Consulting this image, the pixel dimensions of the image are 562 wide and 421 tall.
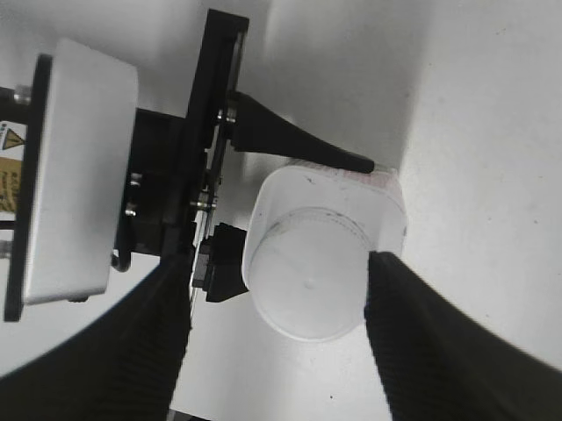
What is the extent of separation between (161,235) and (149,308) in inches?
3.43

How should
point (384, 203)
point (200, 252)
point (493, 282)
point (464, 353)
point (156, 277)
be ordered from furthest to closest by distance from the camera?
1. point (493, 282)
2. point (200, 252)
3. point (384, 203)
4. point (156, 277)
5. point (464, 353)

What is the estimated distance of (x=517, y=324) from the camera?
258mm

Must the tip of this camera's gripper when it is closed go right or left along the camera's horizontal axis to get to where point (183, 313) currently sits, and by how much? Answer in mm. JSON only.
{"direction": "left", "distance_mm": 25}

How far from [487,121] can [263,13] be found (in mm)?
130

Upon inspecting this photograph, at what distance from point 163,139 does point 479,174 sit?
16.7 cm

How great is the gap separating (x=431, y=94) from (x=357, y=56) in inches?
1.71

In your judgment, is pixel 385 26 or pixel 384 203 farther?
pixel 385 26

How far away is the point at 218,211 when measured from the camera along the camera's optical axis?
0.879 feet

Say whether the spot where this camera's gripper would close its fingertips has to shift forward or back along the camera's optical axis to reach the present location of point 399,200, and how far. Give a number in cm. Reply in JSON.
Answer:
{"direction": "forward", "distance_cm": 3.3}

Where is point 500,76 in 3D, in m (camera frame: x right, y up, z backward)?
(0.110, 0.059, -0.219)

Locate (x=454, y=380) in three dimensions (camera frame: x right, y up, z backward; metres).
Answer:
(0.027, -0.029, -0.068)

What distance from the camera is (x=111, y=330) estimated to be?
0.081 metres

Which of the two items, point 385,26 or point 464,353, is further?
point 385,26

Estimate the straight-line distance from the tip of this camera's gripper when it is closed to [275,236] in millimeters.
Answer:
17

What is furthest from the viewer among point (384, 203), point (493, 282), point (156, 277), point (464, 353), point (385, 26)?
point (493, 282)

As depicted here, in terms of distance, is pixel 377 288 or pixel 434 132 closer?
pixel 377 288

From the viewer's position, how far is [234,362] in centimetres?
30.2

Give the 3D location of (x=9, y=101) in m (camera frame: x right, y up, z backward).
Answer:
(-0.103, 0.035, -0.164)

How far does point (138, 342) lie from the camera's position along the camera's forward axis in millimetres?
81

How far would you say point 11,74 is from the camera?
26.4 centimetres

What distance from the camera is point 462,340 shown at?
7.7cm

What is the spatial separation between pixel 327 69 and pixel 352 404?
22.3 cm

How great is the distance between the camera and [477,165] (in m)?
0.234

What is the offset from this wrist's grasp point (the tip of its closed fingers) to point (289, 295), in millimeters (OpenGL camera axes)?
(3, -5, -10)

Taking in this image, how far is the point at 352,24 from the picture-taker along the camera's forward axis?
223mm

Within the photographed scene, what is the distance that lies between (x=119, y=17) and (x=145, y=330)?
0.211 metres
